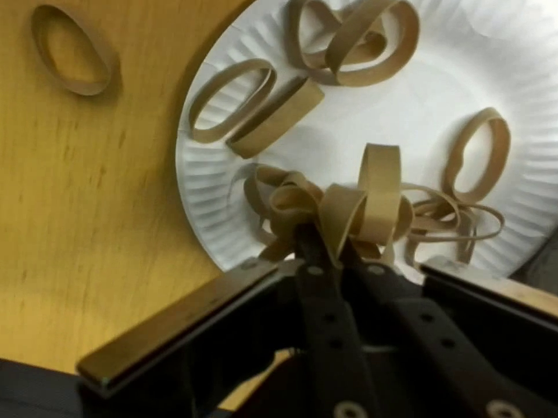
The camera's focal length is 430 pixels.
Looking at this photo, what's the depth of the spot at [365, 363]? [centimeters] Around 8.3 cm.
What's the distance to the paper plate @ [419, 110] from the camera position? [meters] Around 0.238 m.
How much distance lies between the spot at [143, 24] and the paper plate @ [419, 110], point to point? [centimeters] Around 15.3 cm.
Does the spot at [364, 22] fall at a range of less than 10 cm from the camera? No.
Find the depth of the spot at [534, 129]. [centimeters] Around 23.8 cm.
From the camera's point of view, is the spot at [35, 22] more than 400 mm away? No.
